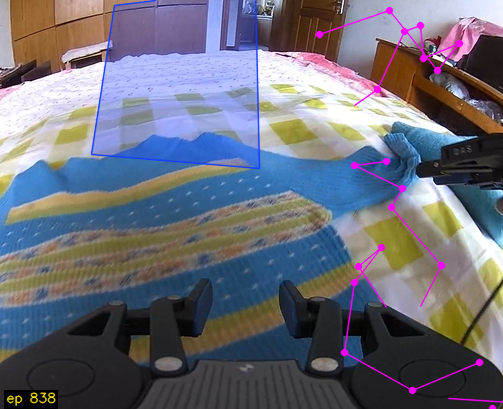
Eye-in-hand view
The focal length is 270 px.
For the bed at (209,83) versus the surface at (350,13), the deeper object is the surface at (350,13).
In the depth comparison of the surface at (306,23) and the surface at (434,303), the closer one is the surface at (434,303).
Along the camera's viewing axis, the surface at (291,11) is 8 ft out.
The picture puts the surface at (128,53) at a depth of 6 ft.
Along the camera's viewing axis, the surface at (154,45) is 6 ft out.
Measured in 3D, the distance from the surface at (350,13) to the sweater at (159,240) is 9 ft.
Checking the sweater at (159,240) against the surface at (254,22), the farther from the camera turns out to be the surface at (254,22).
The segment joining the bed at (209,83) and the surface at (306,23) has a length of 8 ft.
